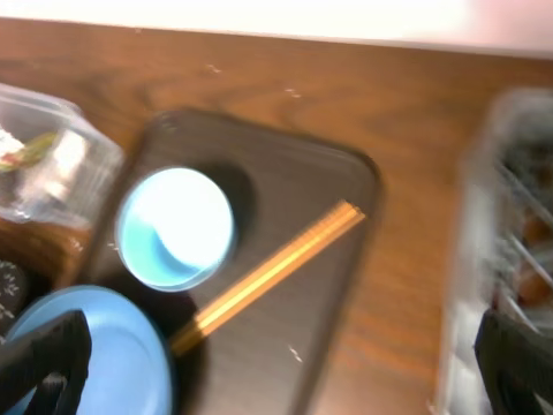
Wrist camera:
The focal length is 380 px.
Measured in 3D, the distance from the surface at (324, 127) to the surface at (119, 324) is 31.2 cm.
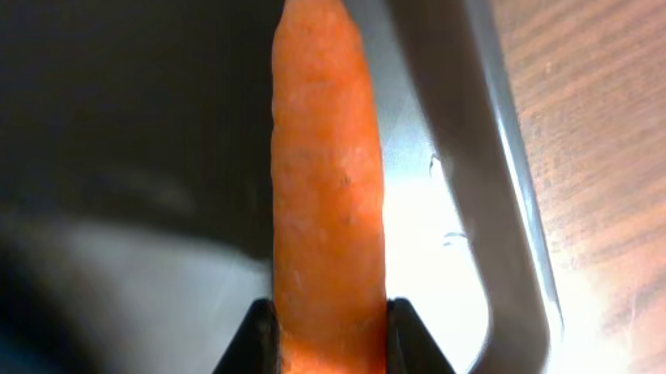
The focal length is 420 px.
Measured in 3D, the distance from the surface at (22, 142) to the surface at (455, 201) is 10.1 cm.
